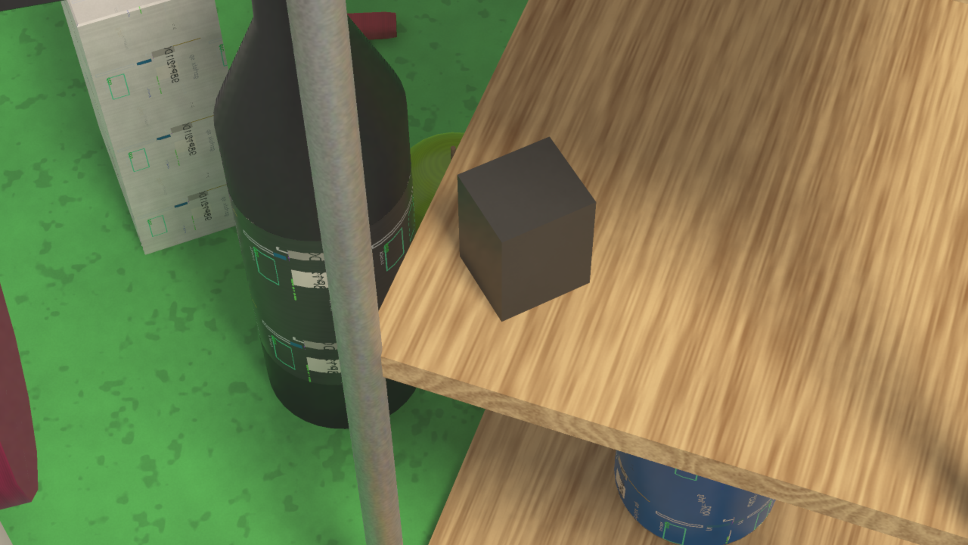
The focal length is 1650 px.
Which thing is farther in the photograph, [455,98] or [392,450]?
[455,98]

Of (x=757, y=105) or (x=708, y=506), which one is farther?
(x=708, y=506)

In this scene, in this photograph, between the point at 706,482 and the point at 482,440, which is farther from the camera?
the point at 482,440

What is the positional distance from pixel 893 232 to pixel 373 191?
0.666 ft

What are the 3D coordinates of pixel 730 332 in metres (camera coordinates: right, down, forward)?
(0.080, 0.019, 0.532)

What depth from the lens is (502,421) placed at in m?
0.766

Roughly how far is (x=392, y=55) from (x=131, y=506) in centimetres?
29.8

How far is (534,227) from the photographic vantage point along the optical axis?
1.649ft

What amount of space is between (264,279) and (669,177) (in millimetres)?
203

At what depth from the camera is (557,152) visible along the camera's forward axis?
1.704 feet

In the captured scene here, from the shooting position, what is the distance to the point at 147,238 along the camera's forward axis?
82.7 centimetres

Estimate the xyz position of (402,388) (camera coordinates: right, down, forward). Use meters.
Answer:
(-0.038, 0.054, 0.775)

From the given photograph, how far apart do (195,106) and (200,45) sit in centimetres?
3.9

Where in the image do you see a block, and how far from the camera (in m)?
[525,228], 0.503 m

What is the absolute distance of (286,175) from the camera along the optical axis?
0.625 metres

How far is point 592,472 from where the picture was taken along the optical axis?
2.463 feet

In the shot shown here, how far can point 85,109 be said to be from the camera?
0.894 m

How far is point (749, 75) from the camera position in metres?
0.596
